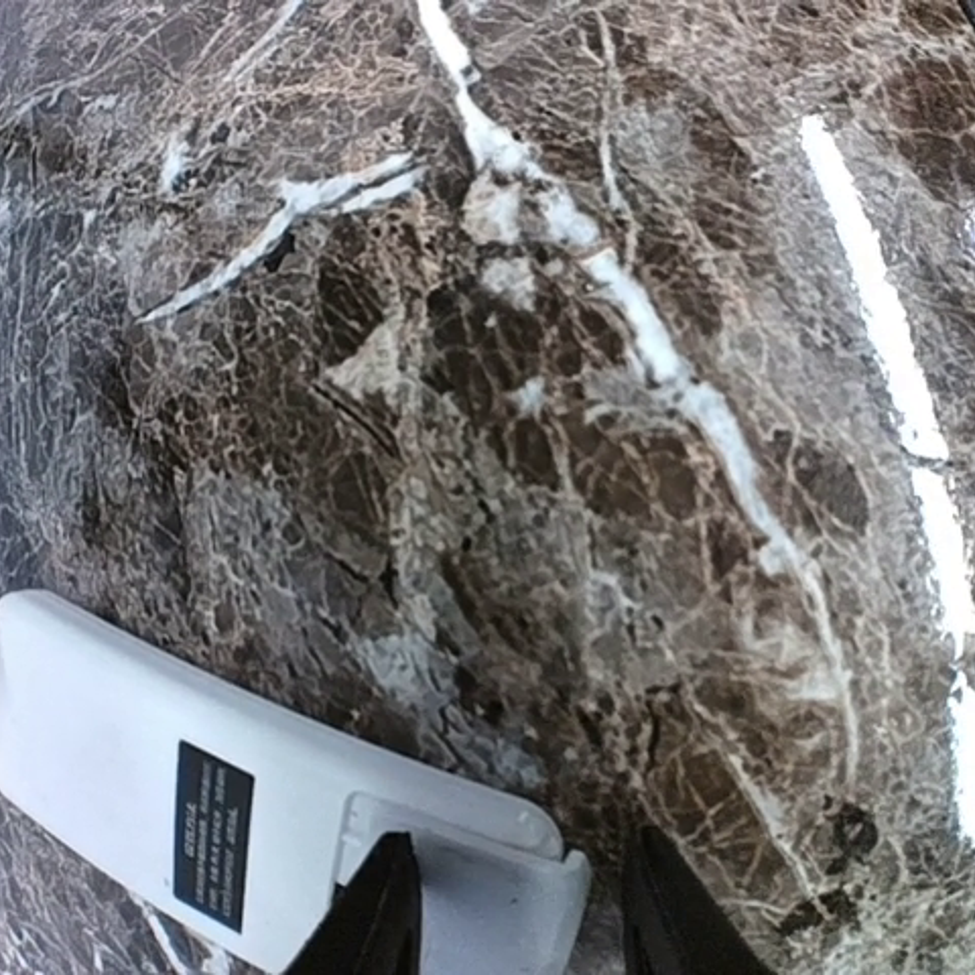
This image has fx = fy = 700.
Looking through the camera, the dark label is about 0.108 meters away.
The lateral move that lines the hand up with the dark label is 0.054 meters left.
